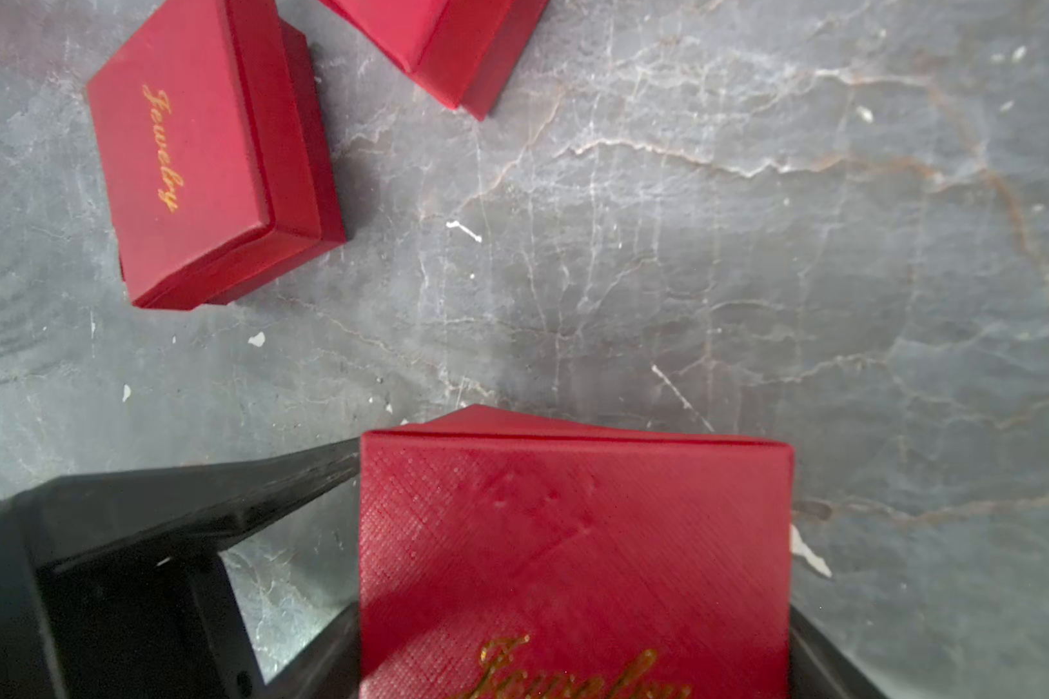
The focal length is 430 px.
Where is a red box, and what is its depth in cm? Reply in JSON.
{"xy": [574, 572], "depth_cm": 7.8}
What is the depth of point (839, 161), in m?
0.105
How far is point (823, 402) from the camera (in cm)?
11.0
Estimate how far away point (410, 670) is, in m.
0.079
